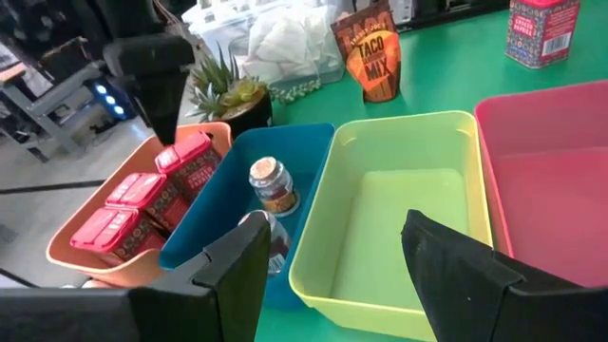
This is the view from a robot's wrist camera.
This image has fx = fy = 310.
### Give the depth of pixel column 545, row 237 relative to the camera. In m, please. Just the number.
0.244

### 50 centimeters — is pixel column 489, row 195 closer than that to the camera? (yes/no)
Yes

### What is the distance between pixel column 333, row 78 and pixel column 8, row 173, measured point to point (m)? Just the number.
4.318

